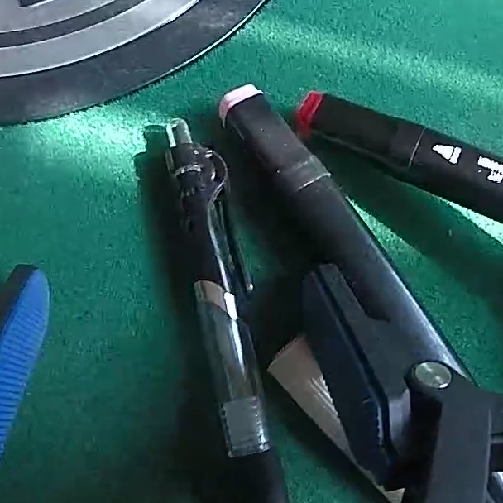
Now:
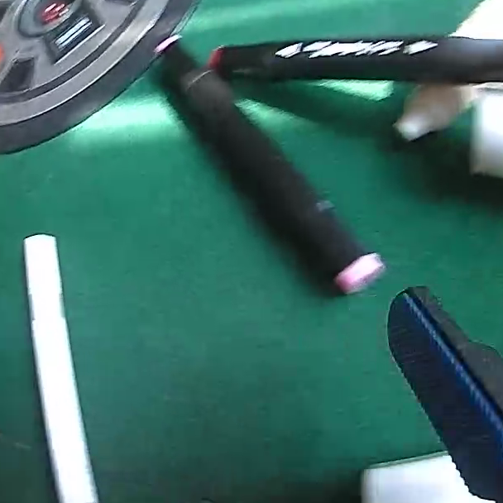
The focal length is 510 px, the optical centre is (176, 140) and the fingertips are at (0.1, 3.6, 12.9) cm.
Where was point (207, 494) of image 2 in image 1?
out of view
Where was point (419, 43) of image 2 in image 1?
out of view
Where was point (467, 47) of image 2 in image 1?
out of view
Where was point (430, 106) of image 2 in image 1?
out of view
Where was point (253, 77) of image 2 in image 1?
[367, 160]
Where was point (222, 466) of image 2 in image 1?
out of view
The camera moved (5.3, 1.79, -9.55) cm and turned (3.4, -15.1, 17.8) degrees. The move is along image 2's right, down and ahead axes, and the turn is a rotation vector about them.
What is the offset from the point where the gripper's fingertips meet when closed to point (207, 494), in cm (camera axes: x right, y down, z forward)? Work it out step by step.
In image 1: out of view, so can't triangulate
Estimated depth ≈ 14.4 cm
Right of the camera ≈ 1.1 cm
Down from the camera ≈ 12.2 cm
Offset = (right, down, depth) - fingertips = (1.1, 12.2, 14.4) - (0.1, 3.6, 12.9) = (1.0, 8.6, 1.5) cm
Would the fingertips close on that exact spot? no
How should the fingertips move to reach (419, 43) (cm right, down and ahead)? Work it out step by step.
In image 1: out of view, so can't triangulate
Estimated depth ≈ 15.5 cm
Right of the camera ≈ 8.1 cm
Down from the camera ≈ -3.2 cm
Offset = (right, down, depth) - fingertips = (8.1, -3.2, 15.5) - (0.1, 3.6, 12.9) = (8.0, -6.8, 2.6) cm
Would the fingertips close on that exact spot? no
